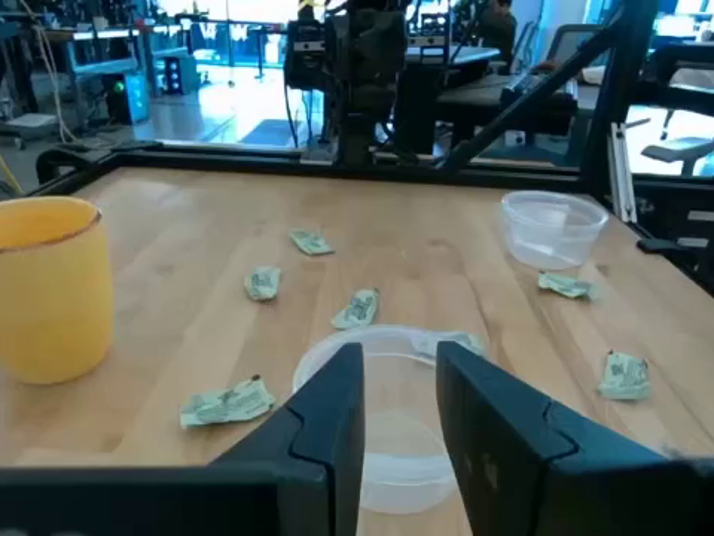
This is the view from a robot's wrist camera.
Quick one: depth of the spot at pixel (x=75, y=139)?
417.0 cm
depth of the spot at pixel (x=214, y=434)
27.8 cm
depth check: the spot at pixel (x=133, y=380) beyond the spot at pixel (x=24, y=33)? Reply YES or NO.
NO
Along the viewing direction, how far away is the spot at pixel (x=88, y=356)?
31.3 cm
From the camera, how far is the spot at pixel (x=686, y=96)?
75.1 cm
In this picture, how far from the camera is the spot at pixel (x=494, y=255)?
51.7 cm
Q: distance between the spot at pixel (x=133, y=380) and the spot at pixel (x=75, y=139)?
465.6 cm
